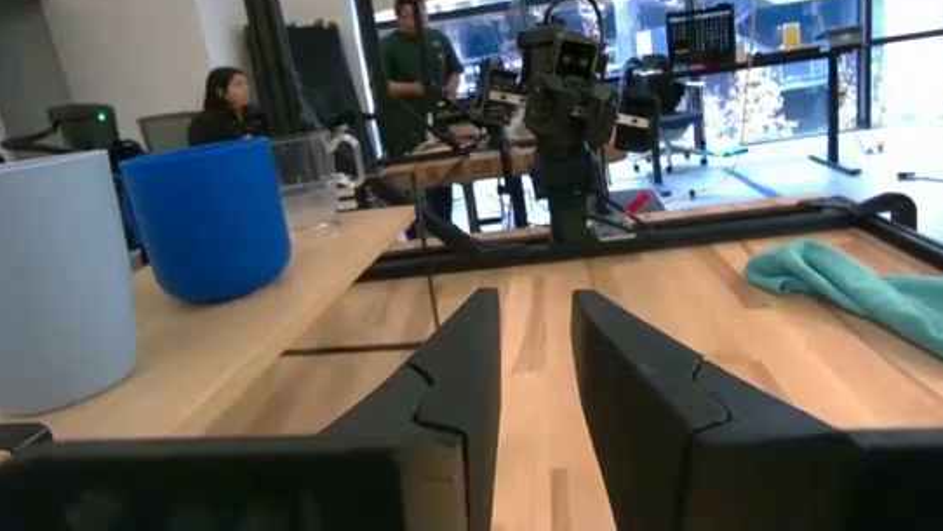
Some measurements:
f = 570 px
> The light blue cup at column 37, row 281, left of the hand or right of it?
Left
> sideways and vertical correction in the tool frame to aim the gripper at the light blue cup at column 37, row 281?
19 cm left, 5 cm down
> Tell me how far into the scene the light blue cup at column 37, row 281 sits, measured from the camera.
22 cm
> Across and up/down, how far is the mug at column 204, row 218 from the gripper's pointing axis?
18 cm left, 6 cm down
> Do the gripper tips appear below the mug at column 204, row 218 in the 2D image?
Yes
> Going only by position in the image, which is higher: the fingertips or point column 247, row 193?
Point column 247, row 193
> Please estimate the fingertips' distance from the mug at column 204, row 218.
28 cm
